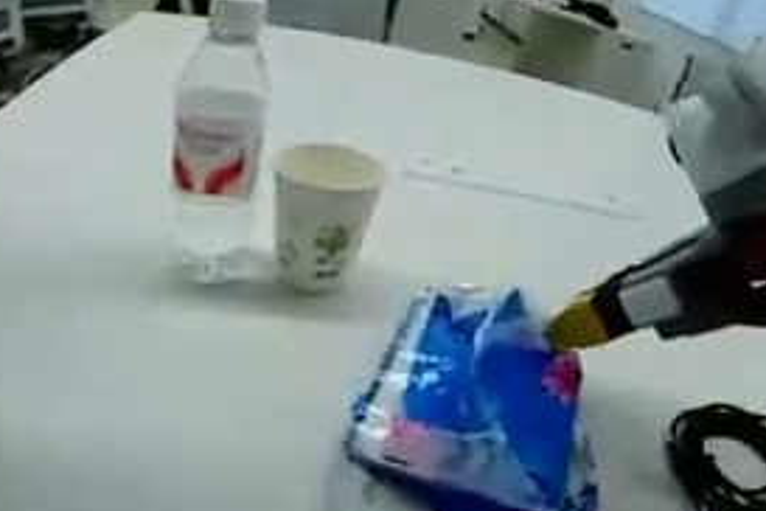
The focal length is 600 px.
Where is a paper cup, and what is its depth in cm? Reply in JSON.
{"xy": [312, 192], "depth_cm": 32.3}
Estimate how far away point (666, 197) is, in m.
0.753
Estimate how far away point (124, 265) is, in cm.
33.7
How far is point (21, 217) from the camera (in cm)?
33.8
